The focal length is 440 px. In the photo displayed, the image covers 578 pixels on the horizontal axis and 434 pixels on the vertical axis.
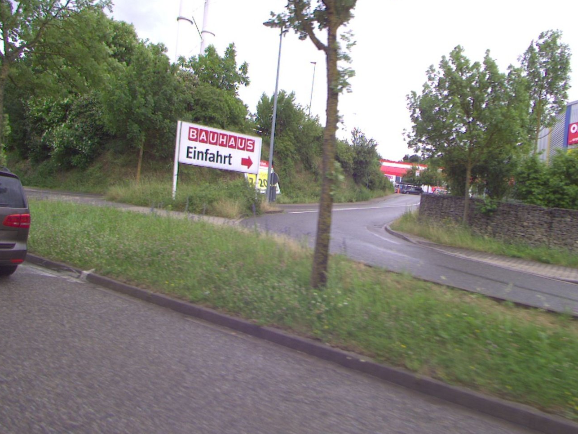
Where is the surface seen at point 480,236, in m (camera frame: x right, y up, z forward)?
(6.04, -0.60, 13.61)

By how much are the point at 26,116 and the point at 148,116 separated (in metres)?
10.7

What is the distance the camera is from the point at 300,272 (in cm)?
668

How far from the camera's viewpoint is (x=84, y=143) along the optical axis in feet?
89.4

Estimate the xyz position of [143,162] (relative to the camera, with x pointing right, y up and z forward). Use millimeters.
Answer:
(-8624, 3123, 27029)

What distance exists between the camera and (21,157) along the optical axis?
31.2 m

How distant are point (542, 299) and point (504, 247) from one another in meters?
7.21

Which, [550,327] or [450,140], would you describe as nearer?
[550,327]

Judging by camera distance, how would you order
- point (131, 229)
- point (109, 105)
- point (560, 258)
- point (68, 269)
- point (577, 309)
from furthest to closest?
1. point (109, 105)
2. point (560, 258)
3. point (131, 229)
4. point (68, 269)
5. point (577, 309)

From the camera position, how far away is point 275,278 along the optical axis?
6555 mm

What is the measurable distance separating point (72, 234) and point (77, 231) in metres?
0.09

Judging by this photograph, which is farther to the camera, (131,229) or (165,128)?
(165,128)

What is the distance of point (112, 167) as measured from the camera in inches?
1062

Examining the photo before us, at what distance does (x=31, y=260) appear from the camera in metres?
6.08

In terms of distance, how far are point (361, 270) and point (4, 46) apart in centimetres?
1102

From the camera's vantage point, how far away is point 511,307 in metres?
5.22

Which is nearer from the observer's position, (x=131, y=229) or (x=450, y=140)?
(x=131, y=229)

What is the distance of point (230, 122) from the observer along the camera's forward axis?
3108 cm

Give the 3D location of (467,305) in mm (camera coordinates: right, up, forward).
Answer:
(2178, -1035, 5262)

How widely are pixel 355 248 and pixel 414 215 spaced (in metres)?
11.3

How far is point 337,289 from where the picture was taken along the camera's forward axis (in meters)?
5.77

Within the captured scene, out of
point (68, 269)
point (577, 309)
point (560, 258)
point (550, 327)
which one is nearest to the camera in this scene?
point (550, 327)

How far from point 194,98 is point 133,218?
62.2ft
